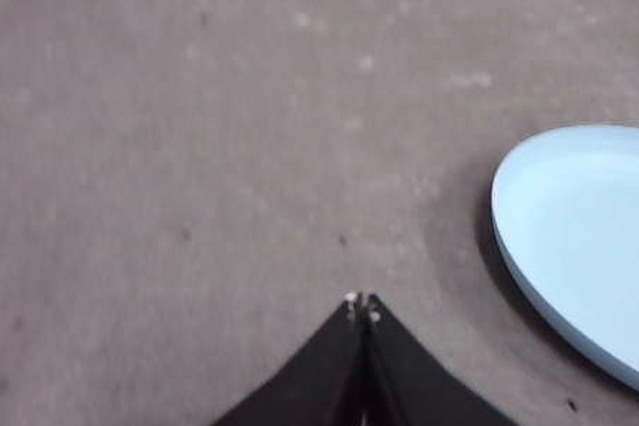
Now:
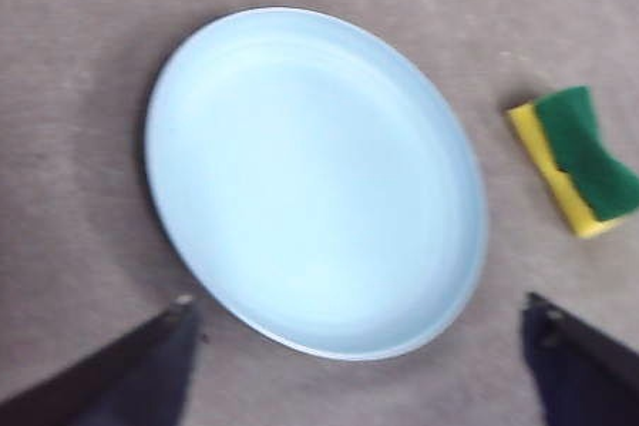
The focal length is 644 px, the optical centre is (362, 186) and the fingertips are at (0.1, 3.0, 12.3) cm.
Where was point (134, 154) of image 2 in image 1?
[478, 239]
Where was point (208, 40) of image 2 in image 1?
[536, 149]
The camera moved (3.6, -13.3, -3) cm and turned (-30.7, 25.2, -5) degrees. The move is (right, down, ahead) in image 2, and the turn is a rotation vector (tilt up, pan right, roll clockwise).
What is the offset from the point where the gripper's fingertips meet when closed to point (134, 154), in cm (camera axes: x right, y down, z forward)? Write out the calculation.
In image 1: (478, 239)
Lens distortion: small
Without the rotation = (478, 239) rotated by (30.7, -25.2, 5) degrees = (191, -139)
Parallax in y = -139 - 154 = -293 px
Pixels from centre = -139 - 186 = -325 px
Depth = (focal length * move down - pixels from centre * move ahead) / parallax = (644 * (-13.3) - (-325) * (-3)) / (-293) = (-8565.2 - 975) / (-293) = -9540.2 / (-293) = 32.6 cm
Right of the camera = (x - centre x) * depth / focal length = (134 - 362) * 32.6 / 644 = -11.5 cm
Down from the camera = (y - centre y) * depth / focal length = (154 - 186) * 32.6 / 644 = -1.6 cm
From the fingertips = (right, down, depth) - fingertips = (-11.5, -1.6, 32.6) - (0.1, 3.0, 12.3) = (-11.6, -4.6, 20.3) cm
Would the fingertips close on that exact spot? no
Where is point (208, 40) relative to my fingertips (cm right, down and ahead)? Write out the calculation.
In image 1: (536, 149)
Lens distortion: small
Without the rotation = (536, 149) rotated by (30.7, -25.2, 5) degrees = (266, -242)
Parallax in y = -242 - 40 = -282 px
Pixels from centre = -242 - 186 = -428 px
Depth = (focal length * move down - pixels from centre * move ahead) / parallax = (644 * (-13.3) - (-428) * (-3)) / (-282) = (-8565.2 - 1284) / (-282) = -9849.2 / (-282) = 34.9 cm
Right of the camera = (x - centre x) * depth / focal length = (208 - 362) * 34.9 / 644 = -8.3 cm
Down from the camera = (y - centre y) * depth / focal length = (40 - 186) * 34.9 / 644 = -7.9 cm
From the fingertips = (right, down, depth) - fingertips = (-8.3, -7.9, 34.9) - (0.1, 3.0, 12.3) = (-8.4, -10.9, 22.6) cm
Would the fingertips close on that exact spot? no
